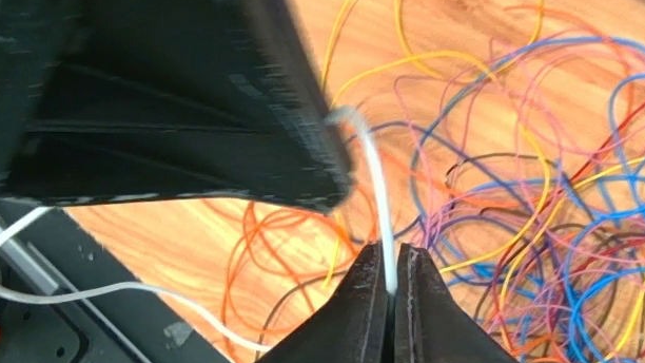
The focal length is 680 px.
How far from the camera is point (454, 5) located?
0.444 meters

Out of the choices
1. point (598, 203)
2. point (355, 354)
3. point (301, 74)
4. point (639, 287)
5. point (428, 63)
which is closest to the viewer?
point (355, 354)

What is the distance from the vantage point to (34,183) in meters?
0.132

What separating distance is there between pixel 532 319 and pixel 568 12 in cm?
19.4

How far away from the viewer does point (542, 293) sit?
0.350 meters

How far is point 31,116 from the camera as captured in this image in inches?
4.50

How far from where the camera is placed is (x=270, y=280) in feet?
1.387

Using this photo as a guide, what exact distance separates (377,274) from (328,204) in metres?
0.050

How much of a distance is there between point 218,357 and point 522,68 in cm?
26.1

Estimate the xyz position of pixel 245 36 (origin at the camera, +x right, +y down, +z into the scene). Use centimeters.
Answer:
(-1.3, -2.5, 11.9)

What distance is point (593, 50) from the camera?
39.8cm

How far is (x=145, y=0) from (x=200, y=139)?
0.124 ft

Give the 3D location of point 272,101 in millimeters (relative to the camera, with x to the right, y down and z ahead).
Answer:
(-9, -16, 136)

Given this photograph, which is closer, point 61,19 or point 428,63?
point 61,19

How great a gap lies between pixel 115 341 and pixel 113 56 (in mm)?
360

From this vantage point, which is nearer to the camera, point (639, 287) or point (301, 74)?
point (301, 74)

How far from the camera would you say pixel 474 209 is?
1.272 feet

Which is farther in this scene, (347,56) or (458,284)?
(347,56)

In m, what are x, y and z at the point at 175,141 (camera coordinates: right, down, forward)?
(-0.030, -0.008, 0.144)

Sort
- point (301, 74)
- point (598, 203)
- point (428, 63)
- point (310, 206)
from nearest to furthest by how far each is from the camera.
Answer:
point (301, 74) → point (310, 206) → point (598, 203) → point (428, 63)

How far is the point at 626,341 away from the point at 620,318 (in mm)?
12

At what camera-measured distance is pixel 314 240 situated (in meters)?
0.421

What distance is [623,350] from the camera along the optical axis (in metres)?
0.331
